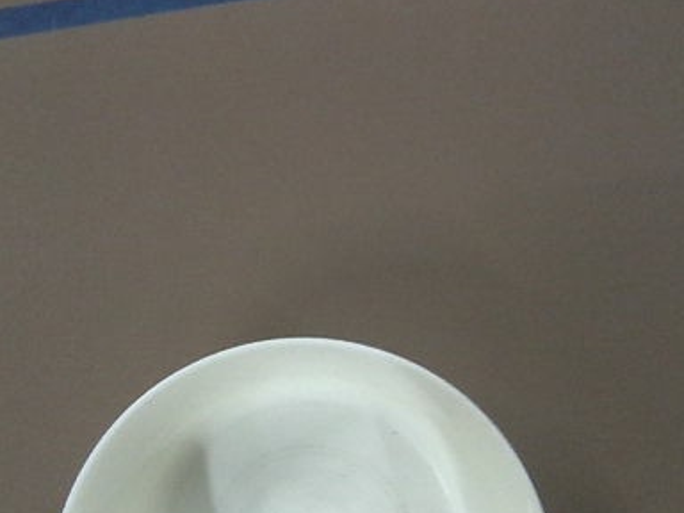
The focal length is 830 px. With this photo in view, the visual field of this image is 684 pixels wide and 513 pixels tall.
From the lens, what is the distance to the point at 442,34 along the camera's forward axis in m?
0.265

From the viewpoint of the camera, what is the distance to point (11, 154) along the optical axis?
0.851 ft

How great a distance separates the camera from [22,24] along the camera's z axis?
0.873ft

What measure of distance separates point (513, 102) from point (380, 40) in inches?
1.81

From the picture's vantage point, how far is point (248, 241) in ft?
0.836

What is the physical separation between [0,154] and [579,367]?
188 millimetres

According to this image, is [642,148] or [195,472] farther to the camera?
[642,148]

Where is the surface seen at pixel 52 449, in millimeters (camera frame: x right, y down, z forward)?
(-86, 58, 245)

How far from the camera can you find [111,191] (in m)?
0.257

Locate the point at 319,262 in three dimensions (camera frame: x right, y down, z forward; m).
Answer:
(-0.007, 0.002, 0.254)

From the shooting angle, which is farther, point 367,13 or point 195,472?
point 367,13

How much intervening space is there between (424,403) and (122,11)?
0.155m

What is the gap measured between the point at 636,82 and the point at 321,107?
9.9cm

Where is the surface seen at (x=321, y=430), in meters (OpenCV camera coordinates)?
(-0.006, 0.051, 0.242)

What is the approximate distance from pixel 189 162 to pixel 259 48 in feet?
0.138

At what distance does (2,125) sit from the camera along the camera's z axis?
26.1 cm

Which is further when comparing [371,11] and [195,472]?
[371,11]

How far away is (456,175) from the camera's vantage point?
0.258 metres

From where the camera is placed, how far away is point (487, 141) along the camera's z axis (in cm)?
25.9

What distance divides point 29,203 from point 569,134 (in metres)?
0.167

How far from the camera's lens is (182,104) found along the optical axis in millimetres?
262
